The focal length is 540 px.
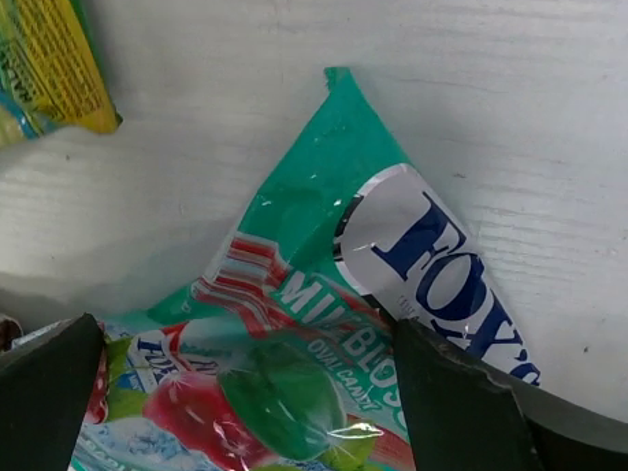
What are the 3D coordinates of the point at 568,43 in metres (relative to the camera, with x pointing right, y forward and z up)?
(0.060, 0.135, 0.045)

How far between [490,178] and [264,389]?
8.5cm

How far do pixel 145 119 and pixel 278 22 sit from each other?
0.046 meters

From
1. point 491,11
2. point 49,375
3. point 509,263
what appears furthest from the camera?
point 509,263

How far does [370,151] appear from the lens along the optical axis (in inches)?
5.14

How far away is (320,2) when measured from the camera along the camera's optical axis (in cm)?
13.7

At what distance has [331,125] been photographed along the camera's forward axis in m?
0.131

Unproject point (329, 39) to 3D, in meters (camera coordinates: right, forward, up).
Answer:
(0.004, 0.140, 0.049)

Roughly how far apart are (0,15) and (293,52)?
6.9 cm

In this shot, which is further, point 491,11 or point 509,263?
point 509,263

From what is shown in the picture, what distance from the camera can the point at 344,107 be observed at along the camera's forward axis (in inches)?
5.16

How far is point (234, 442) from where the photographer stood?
0.522 ft

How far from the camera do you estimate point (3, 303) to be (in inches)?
7.24

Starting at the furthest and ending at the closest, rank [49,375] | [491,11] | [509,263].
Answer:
[509,263]
[491,11]
[49,375]

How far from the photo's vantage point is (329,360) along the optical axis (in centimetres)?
15.0

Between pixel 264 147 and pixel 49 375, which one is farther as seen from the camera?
pixel 264 147

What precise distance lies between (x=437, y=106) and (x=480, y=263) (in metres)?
0.043

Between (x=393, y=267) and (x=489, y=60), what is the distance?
56mm

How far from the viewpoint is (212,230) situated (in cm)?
16.4

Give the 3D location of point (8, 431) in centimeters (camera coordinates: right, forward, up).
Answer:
(-5.7, 9.2, -3.6)

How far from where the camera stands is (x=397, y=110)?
0.475 feet

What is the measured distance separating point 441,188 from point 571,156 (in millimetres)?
33
